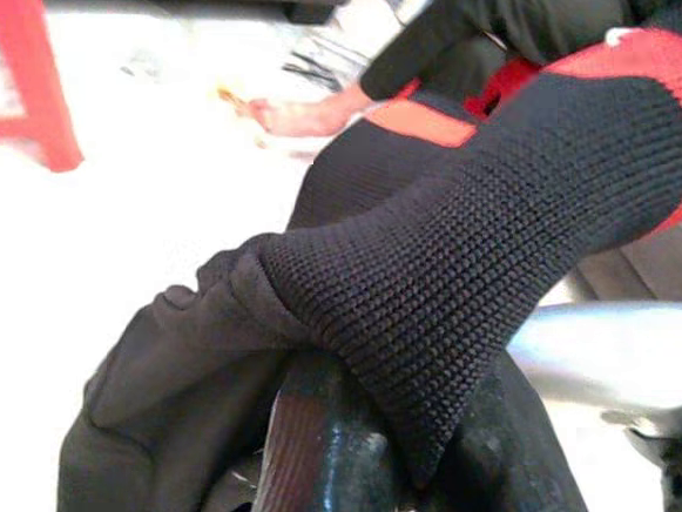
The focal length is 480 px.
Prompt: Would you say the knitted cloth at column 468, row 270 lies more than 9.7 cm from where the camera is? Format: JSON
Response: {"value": false}

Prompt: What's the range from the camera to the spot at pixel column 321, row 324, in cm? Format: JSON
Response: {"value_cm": 6.3}

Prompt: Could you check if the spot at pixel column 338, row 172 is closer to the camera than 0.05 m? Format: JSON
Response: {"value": false}

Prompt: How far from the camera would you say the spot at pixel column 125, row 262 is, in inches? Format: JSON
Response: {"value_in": 33.6}

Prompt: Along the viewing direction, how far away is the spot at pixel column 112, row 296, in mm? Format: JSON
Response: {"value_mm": 816}

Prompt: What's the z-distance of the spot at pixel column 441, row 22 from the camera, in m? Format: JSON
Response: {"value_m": 0.788}

